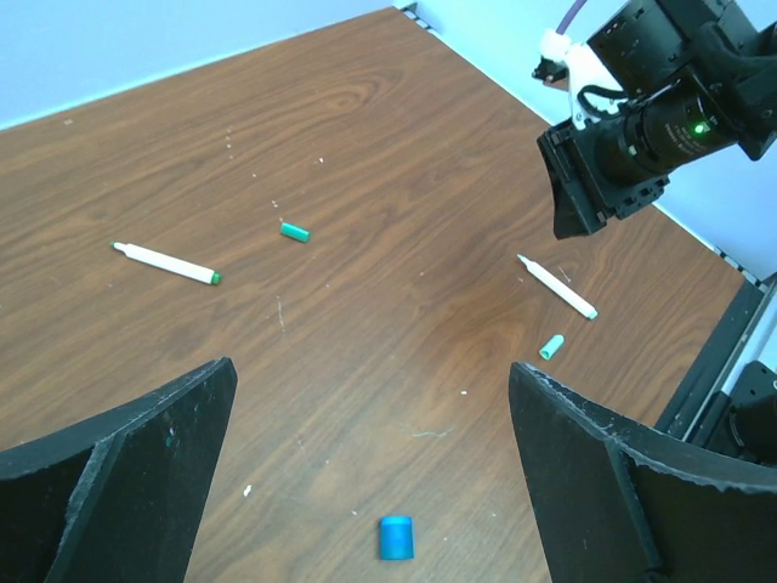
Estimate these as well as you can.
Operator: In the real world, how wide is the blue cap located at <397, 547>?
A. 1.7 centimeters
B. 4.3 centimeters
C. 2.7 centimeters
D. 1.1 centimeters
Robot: C
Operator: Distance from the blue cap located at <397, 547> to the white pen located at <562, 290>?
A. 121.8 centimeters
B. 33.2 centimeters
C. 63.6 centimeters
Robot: B
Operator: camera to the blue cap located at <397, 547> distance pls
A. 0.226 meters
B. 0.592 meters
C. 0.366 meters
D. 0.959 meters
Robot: C
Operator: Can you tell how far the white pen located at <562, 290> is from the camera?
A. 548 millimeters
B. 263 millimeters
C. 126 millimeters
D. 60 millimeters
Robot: A
